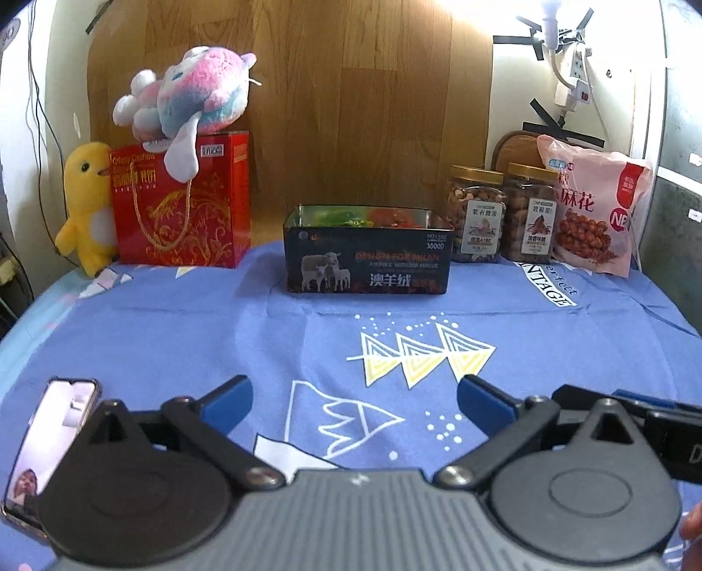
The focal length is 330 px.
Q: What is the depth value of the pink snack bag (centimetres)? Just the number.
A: 42.8
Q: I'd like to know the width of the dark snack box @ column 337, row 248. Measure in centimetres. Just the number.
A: 19.5
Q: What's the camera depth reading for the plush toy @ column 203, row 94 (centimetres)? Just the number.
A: 30.7
